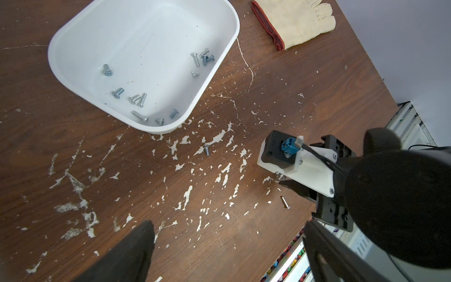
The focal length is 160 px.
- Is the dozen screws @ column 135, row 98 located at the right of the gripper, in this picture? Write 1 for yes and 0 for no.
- 0
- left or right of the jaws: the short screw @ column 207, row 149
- left
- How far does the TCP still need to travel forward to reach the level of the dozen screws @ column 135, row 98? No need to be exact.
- 7 inches
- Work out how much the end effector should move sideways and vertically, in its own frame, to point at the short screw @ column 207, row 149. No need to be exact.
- 1 inch to the left; 2 inches down
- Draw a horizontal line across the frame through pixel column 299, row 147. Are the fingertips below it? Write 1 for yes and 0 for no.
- 1
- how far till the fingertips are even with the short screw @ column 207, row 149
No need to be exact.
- 6 inches
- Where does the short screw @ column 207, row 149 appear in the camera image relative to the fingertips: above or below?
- above
